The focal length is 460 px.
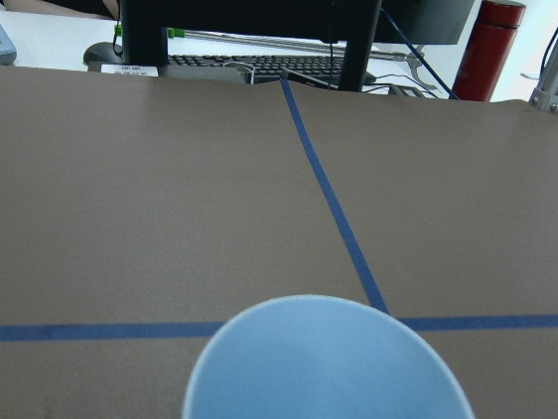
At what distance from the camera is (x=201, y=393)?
0.520 feet

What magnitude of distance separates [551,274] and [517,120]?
1.050 ft

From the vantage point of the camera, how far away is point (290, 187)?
1.315ft

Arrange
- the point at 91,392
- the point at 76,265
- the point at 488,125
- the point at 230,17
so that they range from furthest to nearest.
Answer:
the point at 230,17 > the point at 488,125 > the point at 76,265 > the point at 91,392

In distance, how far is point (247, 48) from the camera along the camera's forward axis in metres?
0.86

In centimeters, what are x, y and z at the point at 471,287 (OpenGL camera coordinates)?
(14.1, -5.7, -34.1)

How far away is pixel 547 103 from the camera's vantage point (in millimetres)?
660

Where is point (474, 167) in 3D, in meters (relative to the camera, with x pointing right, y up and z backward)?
(0.208, 0.045, -0.492)

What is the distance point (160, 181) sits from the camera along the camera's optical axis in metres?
0.37

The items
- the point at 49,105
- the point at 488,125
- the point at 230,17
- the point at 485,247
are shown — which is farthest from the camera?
the point at 230,17

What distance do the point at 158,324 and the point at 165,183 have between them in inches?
5.52

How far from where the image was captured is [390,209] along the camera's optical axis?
1.319 ft

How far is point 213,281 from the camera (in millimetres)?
299

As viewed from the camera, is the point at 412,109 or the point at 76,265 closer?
the point at 76,265

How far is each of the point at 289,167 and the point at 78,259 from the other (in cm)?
20.5

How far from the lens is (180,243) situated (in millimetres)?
320

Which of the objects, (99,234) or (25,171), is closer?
(99,234)

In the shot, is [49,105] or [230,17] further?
[230,17]

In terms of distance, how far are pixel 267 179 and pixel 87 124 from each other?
177mm

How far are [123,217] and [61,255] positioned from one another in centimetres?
5.3

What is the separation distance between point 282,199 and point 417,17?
1.544 ft

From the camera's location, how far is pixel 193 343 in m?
0.26

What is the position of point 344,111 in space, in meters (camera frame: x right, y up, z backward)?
(0.077, 0.117, -0.545)
